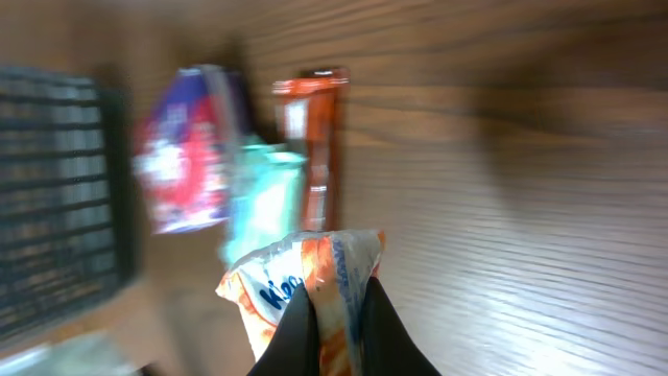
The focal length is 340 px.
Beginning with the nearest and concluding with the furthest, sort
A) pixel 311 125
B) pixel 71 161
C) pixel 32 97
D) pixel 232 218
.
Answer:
pixel 311 125 < pixel 232 218 < pixel 32 97 < pixel 71 161

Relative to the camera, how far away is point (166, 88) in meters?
0.413

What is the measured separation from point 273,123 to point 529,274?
21.0 cm

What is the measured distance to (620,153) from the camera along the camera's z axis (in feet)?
0.451

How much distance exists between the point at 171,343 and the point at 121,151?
0.300m

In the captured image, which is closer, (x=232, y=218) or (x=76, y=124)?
(x=232, y=218)

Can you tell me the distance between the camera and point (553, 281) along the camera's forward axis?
6.28 inches

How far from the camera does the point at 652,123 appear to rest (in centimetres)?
13.0

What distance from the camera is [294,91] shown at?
0.785 feet

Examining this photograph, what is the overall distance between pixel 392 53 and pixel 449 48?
35 mm

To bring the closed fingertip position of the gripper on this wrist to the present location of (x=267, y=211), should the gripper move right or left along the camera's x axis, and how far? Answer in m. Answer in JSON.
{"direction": "left", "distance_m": 0.043}

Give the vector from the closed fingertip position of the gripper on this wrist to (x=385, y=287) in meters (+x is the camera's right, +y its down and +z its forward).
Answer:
(0.037, 0.033, 0.132)

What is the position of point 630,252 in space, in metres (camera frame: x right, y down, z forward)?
(0.125, 0.027, 0.139)

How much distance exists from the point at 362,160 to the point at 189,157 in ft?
0.458

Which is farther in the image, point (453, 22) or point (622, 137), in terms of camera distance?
point (453, 22)

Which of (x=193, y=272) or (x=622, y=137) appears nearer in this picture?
(x=622, y=137)

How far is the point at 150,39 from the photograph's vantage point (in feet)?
1.394

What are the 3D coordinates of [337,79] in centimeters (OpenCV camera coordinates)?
(0.5, -7.1, 22.6)

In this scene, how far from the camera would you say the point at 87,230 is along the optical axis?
47.4cm

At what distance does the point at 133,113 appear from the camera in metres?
0.499

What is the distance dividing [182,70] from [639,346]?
1.411 ft

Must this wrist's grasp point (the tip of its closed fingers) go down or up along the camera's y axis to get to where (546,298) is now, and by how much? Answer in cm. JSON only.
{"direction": "down", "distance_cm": 1.9}

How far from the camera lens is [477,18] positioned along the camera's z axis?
0.550 feet

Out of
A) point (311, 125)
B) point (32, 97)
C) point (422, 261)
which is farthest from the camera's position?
point (32, 97)

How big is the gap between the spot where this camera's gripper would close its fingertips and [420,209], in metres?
0.122

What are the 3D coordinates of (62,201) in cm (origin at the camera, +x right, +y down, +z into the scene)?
(-35.7, 1.9, 44.5)

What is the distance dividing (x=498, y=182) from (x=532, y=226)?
26 mm
